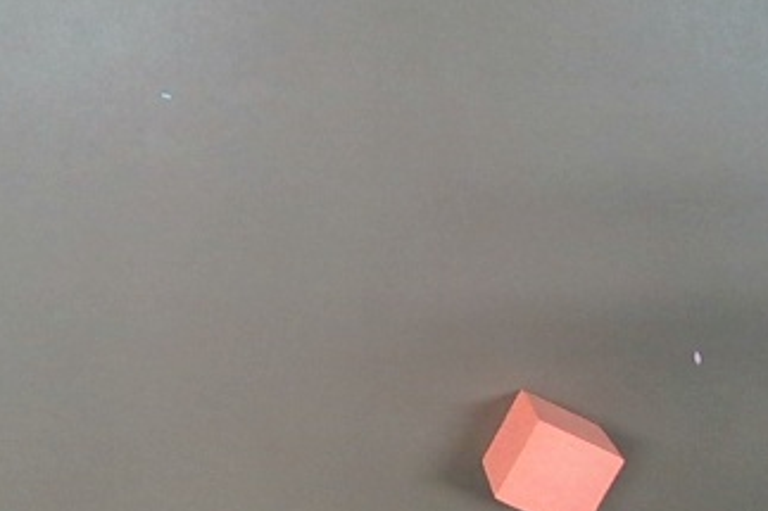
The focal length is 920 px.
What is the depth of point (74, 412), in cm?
65.5
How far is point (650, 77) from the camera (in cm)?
59.6
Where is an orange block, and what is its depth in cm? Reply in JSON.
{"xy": [552, 462], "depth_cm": 58.2}
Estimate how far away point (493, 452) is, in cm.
63.2
